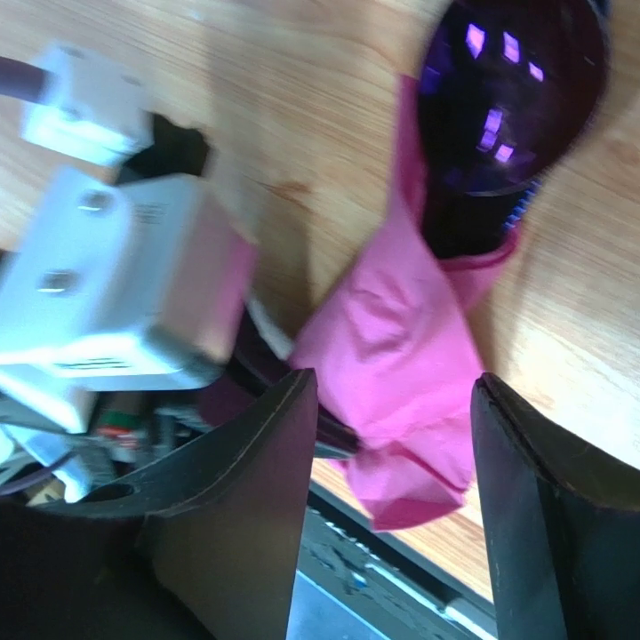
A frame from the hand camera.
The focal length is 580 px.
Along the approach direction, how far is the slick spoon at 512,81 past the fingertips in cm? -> About 2.5 cm along the axis.
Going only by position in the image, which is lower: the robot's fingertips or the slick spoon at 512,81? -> The robot's fingertips are lower in the image.
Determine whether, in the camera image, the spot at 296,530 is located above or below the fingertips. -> The spot at 296,530 appears below the fingertips in the camera image.
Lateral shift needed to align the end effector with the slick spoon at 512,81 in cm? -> 2.4 cm right to line up with the slick spoon at 512,81.
